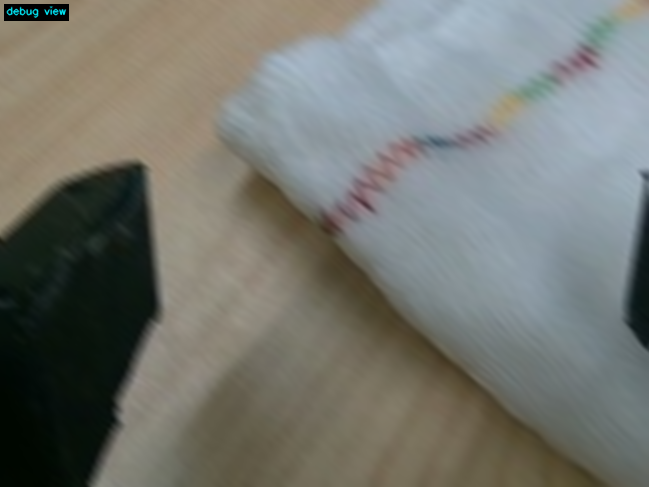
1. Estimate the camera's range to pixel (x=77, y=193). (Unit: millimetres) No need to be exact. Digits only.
91
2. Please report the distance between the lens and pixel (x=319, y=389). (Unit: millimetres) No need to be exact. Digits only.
120
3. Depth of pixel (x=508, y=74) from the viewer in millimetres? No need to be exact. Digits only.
134
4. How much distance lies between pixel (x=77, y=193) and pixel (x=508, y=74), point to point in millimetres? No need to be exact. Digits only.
82
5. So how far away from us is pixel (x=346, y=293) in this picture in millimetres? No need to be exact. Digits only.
128
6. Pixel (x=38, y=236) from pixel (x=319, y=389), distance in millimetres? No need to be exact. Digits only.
57
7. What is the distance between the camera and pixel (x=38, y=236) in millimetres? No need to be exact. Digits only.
80
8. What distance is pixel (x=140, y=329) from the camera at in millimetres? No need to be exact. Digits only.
96
